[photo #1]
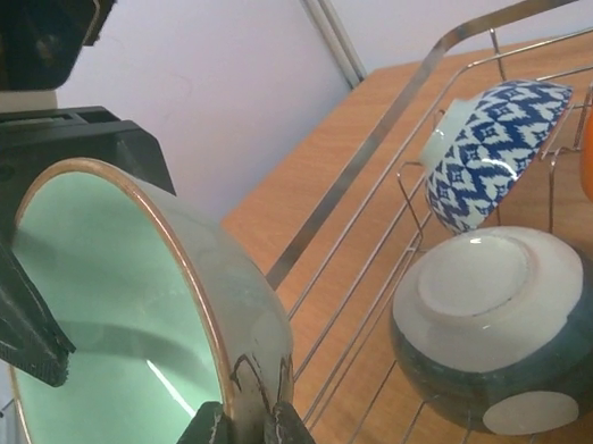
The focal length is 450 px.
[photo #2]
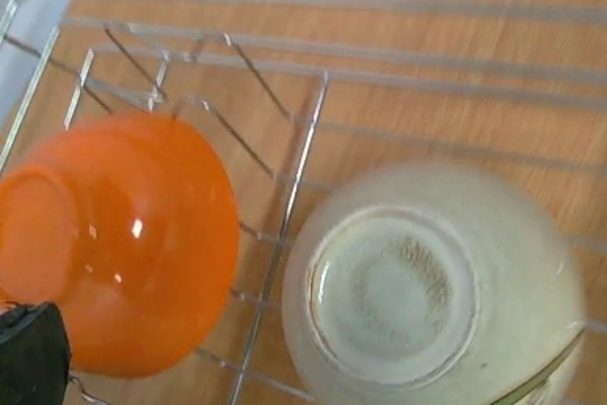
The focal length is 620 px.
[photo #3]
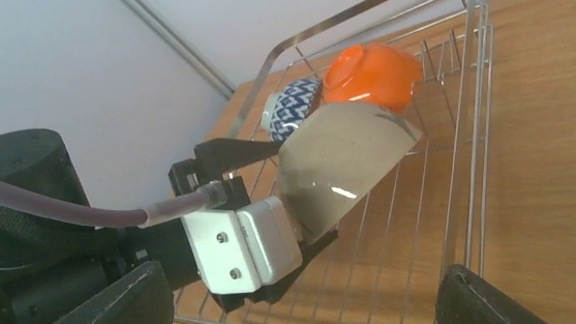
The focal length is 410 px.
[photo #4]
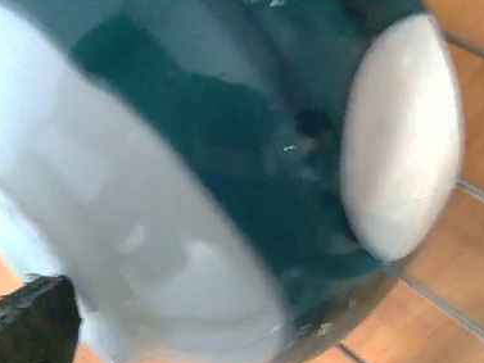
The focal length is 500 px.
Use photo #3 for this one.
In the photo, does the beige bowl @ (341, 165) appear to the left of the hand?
no
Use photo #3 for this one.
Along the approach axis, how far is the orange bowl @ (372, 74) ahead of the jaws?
30.6 centimeters
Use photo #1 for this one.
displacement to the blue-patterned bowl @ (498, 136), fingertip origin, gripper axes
right by 14.7 centimeters, then up by 2.8 centimeters, then forward by 20.0 centimeters
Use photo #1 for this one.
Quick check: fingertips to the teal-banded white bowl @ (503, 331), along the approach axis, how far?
10.0 centimeters
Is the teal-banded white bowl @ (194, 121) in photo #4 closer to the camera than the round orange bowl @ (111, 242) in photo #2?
yes
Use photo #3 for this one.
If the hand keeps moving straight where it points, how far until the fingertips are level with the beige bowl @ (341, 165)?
15.4 centimeters
